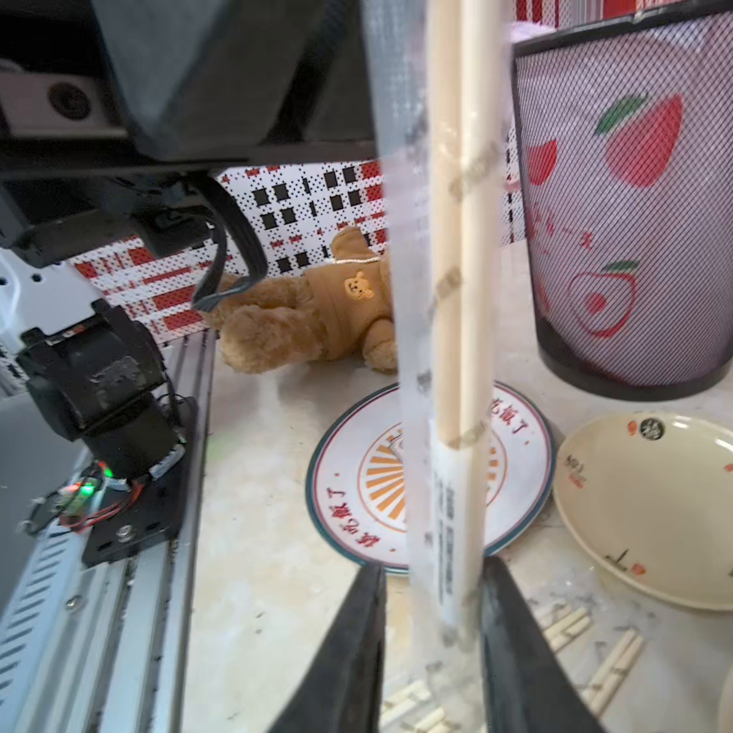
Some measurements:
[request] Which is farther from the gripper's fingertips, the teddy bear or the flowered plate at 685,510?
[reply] teddy bear
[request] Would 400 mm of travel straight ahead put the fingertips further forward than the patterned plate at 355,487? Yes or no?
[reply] Yes.
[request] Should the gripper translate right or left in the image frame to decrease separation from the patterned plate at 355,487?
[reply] left
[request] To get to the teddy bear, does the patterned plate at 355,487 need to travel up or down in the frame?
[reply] up
